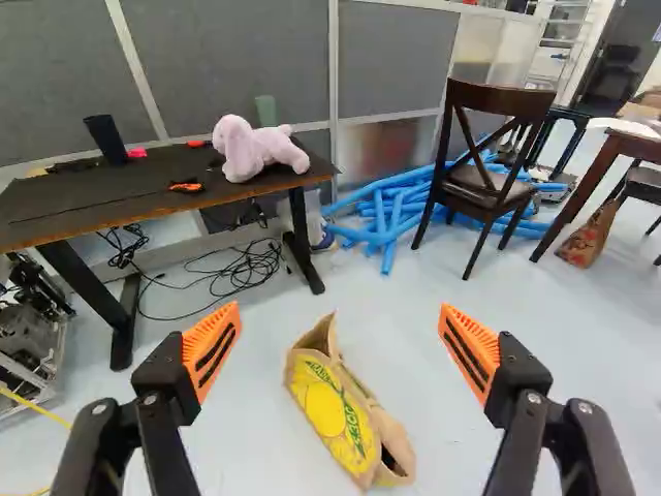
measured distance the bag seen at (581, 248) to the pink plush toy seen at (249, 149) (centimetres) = 181.5
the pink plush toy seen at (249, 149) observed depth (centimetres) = 80.1
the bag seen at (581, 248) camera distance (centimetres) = 139.2
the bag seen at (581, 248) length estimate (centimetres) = 35.9
